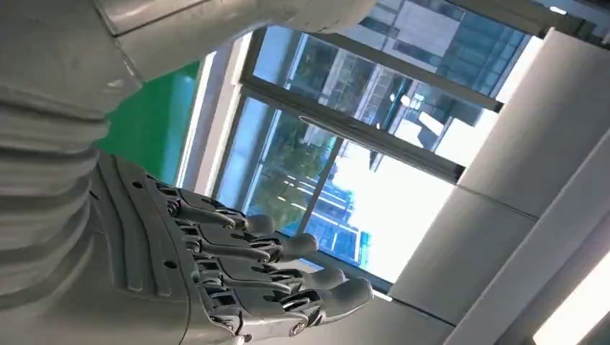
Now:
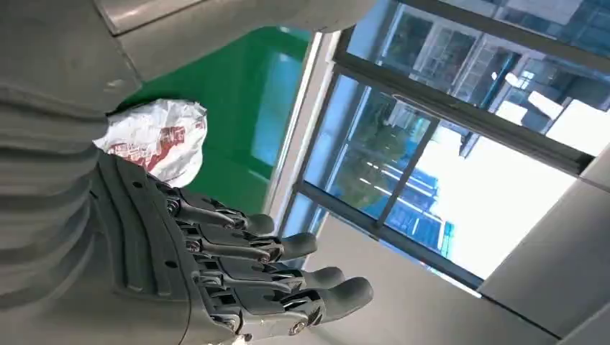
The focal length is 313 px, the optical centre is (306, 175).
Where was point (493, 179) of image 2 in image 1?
[392, 191]
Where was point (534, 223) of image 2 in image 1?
[428, 227]
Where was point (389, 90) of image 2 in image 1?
[297, 112]
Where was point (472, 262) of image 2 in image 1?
[382, 269]
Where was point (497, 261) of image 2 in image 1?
[403, 265]
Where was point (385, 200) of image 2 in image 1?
[301, 217]
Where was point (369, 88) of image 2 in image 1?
[279, 110]
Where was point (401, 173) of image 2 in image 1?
[314, 190]
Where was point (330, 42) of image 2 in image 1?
[235, 65]
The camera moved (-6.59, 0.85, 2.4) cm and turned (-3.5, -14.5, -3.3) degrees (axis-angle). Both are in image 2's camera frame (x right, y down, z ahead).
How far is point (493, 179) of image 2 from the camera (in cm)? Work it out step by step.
In image 1: (392, 191)
Lens distortion: small
Corrected for the turn = (392, 191) rotated by (3.5, 14.5, 3.3) degrees = (485, 180)
Disparity in x = 485 − 493 = -8 px, too small to triangulate
Estimated depth ≈ 266.6 cm
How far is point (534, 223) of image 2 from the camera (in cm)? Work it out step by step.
In image 1: (428, 227)
Lens distortion: small
Corrected for the turn = (428, 227) rotated by (3.5, 14.5, 3.3) degrees = (526, 224)
Disparity in x = 526 − 534 = -8 px, too small to triangulate
Estimated depth ≈ 259.5 cm
